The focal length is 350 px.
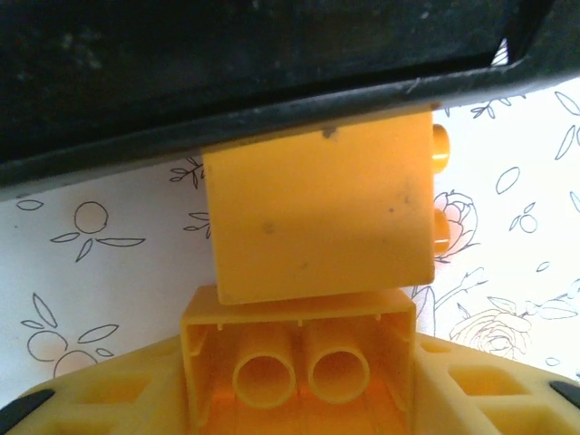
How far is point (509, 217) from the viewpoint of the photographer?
9.5 cm

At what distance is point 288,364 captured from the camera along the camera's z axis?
0.235ft

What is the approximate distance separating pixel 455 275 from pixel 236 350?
0.062 m

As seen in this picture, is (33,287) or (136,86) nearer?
(136,86)

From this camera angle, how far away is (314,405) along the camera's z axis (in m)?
0.080

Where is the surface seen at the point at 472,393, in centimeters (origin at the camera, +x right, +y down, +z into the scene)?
(3.7, 3.6, 7.1)

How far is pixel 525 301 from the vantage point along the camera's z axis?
99 millimetres

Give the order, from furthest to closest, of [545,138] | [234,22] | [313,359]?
[545,138] → [313,359] → [234,22]

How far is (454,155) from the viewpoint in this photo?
9.1cm

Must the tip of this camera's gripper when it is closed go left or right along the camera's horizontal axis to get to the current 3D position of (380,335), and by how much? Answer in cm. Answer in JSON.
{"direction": "right", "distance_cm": 1.9}

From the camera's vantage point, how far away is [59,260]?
0.290 feet

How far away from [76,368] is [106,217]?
4.2cm

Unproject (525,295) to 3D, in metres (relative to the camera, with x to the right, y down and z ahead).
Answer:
(0.066, 0.022, 0.099)

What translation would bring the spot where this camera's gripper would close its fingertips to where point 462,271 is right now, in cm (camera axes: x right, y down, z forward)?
(4.5, -2.0, 0.3)

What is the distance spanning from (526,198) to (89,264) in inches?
4.57

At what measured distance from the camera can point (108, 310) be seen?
9.1cm

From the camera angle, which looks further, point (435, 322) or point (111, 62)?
point (435, 322)

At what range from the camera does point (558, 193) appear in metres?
0.095

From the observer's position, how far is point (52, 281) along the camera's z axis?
8.9 cm

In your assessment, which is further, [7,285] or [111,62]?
[7,285]

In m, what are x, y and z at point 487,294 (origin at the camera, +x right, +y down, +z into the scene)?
(0.054, 0.021, 0.098)

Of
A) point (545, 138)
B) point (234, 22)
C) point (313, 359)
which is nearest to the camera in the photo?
point (234, 22)

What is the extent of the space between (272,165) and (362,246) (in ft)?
0.068

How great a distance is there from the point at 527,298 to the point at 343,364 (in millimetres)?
60

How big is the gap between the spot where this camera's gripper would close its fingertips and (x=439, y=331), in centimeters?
4.0

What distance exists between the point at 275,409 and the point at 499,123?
0.295 feet
